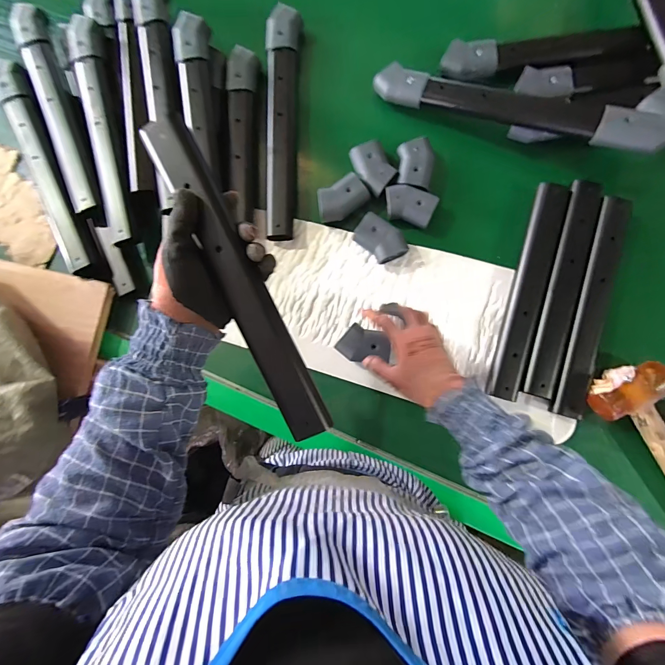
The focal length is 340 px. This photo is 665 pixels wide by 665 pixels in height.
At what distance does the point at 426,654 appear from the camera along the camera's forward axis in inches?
6.31

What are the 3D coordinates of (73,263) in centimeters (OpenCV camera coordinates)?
(-41.9, -11.0, 53.0)

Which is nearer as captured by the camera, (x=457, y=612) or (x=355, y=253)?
(x=457, y=612)

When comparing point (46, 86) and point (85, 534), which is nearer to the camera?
point (85, 534)

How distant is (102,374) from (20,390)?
0.21m

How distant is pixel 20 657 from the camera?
16.5 cm

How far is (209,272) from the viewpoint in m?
0.33

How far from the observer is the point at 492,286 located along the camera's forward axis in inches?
21.06

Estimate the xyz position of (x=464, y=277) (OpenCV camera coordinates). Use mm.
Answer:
(204, -86, 537)

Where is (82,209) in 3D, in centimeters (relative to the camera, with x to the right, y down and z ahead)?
(-40.6, -19.9, 53.6)

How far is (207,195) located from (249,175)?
0.896ft

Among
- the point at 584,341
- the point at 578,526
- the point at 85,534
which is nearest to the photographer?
the point at 85,534

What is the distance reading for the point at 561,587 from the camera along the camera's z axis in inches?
11.69

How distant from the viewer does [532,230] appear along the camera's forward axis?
1.731 feet

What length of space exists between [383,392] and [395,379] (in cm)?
10.6

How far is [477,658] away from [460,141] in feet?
2.13

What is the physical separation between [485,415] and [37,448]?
0.53 m

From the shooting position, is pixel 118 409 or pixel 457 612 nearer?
pixel 457 612

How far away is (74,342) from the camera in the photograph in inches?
20.66

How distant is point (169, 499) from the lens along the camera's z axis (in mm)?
296

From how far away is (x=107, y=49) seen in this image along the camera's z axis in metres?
0.57

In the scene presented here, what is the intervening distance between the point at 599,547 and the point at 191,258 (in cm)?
42.7

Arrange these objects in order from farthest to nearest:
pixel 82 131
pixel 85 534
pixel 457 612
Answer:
1. pixel 82 131
2. pixel 85 534
3. pixel 457 612
